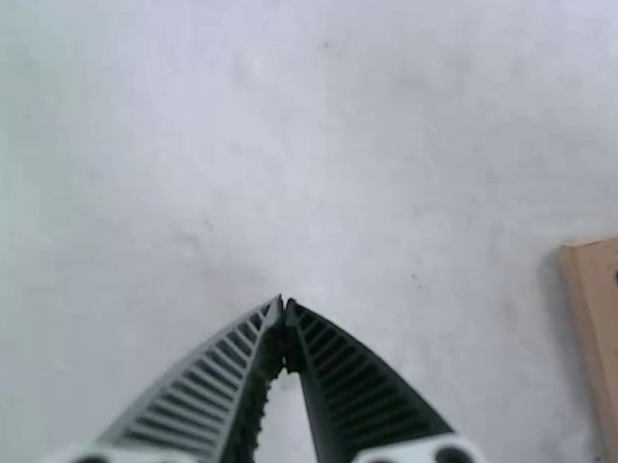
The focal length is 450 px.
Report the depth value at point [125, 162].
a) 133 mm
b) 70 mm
a) 133 mm
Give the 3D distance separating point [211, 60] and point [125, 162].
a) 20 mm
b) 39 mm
b) 39 mm
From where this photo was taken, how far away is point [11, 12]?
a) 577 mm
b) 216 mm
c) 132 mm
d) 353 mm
c) 132 mm
